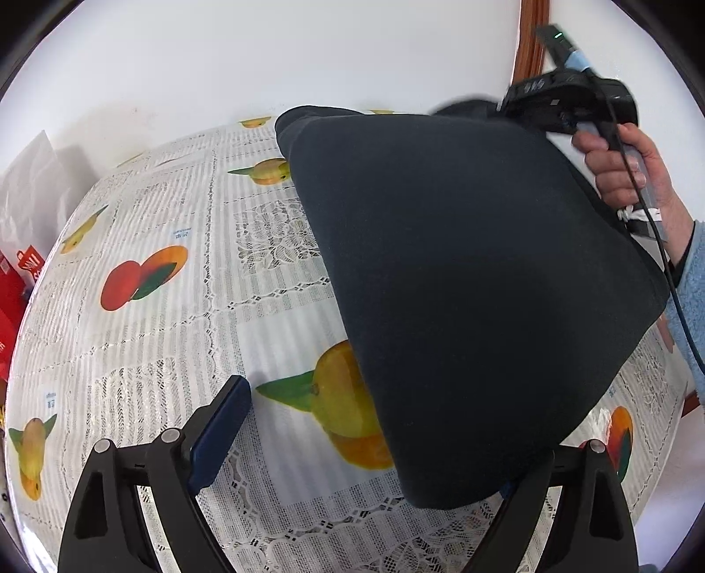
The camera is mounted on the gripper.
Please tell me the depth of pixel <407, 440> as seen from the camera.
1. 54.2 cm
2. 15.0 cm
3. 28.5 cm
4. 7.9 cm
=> 4
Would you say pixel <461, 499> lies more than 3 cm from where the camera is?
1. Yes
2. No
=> 1
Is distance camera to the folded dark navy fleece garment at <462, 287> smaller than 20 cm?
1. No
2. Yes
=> 2
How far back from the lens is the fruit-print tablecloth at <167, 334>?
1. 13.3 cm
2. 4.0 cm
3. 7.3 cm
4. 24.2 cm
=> 1
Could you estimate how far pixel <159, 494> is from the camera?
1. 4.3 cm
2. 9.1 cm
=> 1
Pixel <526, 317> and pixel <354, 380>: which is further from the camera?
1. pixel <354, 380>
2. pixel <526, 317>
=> 1
